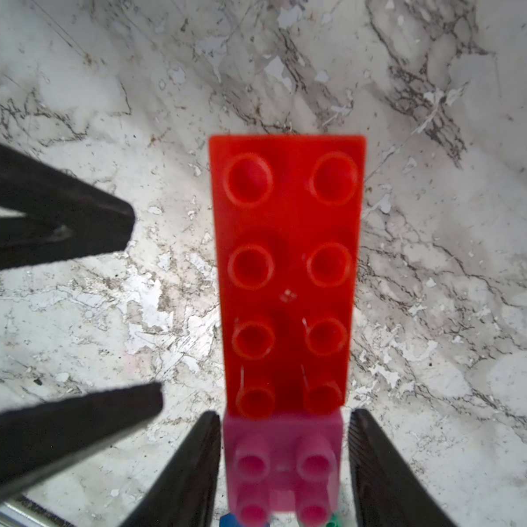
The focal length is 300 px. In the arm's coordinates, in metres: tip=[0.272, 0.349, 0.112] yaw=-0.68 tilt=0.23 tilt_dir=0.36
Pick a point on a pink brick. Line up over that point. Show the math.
Pink brick: at (283, 460)
Spot straight below the gripper: (278, 430)
Gap right in the image ≈ -0.001 m
Gap up in the image ≈ 0.007 m, ignoring height (the point only appears below the landing spot because of the viewpoint)
Image right, in the arm's axes = (cos(yaw), sin(yaw)) = (cos(-0.68), sin(-0.68)) = (0.778, -0.629)
Image up, in the arm's axes = (-sin(yaw), cos(yaw)) = (0.629, 0.778)
Move = gap right × image right + gap up × image up = -0.001 × (0.778, -0.629) + 0.007 × (0.629, 0.778) = (0.004, 0.006) m
New position = tip + move = (0.272, 0.349) + (0.004, 0.006) = (0.276, 0.355) m
Length of the move = √(0.004² + 0.006²) = 0.007 m
Lined up to begin with (within 0.02 m)? 0.007 < 0.02, so yes
